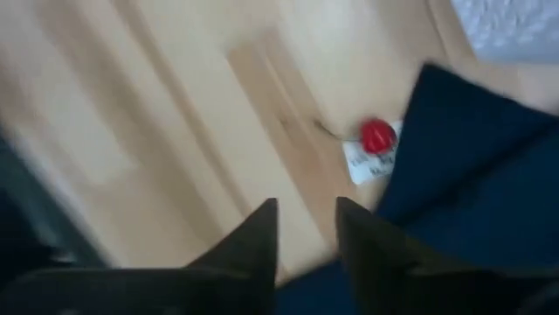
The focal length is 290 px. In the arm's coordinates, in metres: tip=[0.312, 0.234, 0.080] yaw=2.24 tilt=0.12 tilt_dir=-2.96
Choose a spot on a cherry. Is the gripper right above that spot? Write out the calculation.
Cherry: at (376, 136)
Spot straight below the gripper: (288, 153)
Error right in the image ≈ 0.061 m
Error up in the image ≈ 0.013 m
Image right, in the arm's axes = (cos(yaw), sin(yaw)) = (cos(2.24), sin(2.24)) = (-0.620, 0.784)
Image up, in the arm's axes = (-sin(yaw), cos(yaw)) = (-0.784, -0.620)
Move = error right × image right + error up × image up = 0.061 × (-0.620, 0.784) + 0.013 × (-0.784, -0.620) = (-0.048, 0.040) m
New position = tip + move = (0.312, 0.234) + (-0.048, 0.040) = (0.264, 0.274) m
Length of the move = √((-0.048)² + 0.040²) = 0.062 m
Lined up (within 0.02 m)? 0.062 ≥ 0.02, so no
